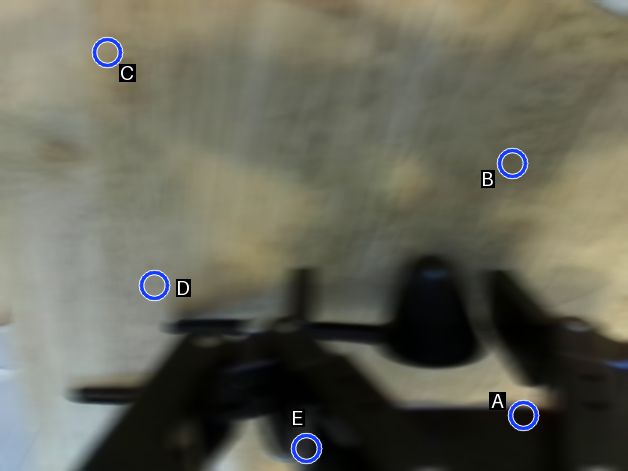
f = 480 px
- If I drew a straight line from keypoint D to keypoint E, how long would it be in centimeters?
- approx 9.3 cm
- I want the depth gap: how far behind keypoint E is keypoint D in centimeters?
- 6.9 cm.
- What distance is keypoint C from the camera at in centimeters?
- About 12.4 cm.
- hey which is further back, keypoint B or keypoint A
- It's keypoint B.
